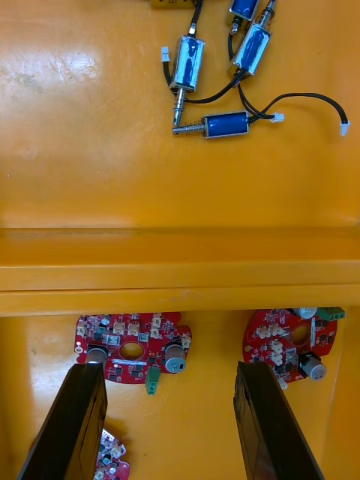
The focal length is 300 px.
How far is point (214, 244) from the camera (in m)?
0.195
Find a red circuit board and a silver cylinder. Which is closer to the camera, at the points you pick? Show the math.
Red circuit board: pixel (320, 337), depth: about 25.5 cm
Silver cylinder: pixel (174, 357), depth: about 22.6 cm
Depths: 22.6 < 25.5
Answer: silver cylinder
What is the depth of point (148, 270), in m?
0.163
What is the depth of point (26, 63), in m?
0.190
